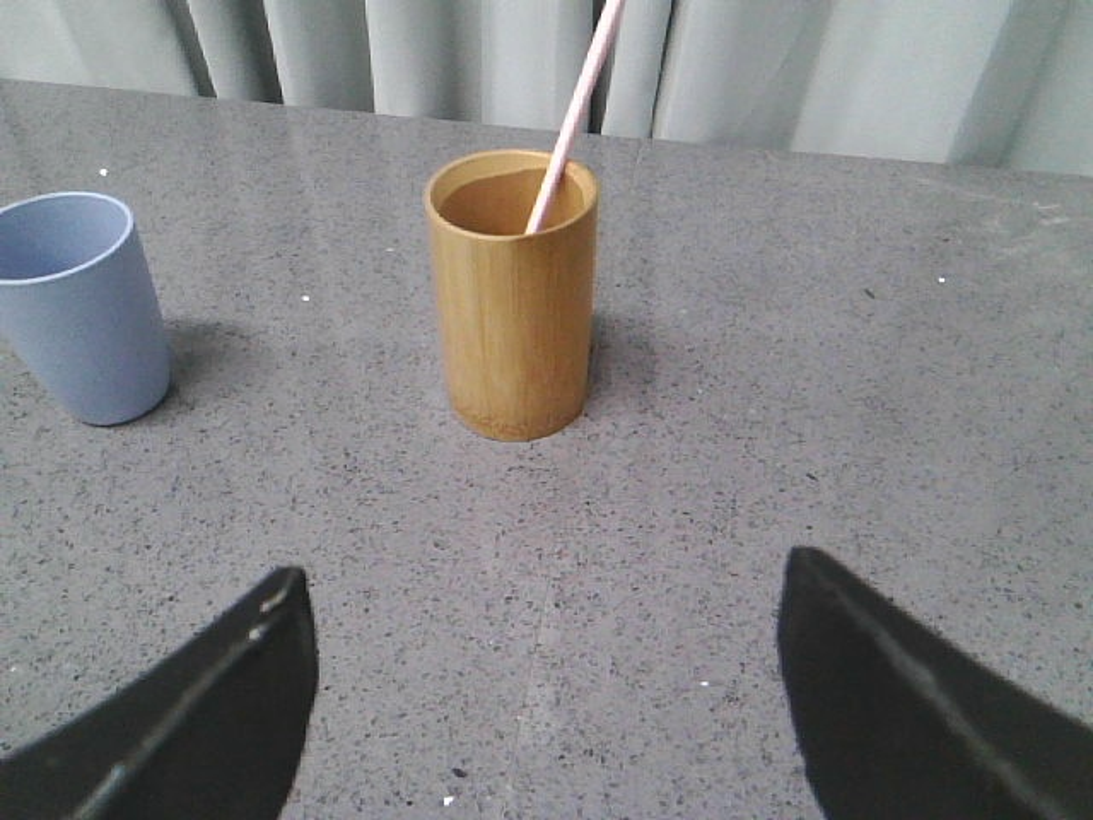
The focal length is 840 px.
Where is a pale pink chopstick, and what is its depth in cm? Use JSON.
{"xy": [579, 105], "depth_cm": 40.1}
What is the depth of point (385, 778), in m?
0.32
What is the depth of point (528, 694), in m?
0.35
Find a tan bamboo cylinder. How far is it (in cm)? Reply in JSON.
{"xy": [509, 292], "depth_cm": 37.7}
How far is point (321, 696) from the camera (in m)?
0.35
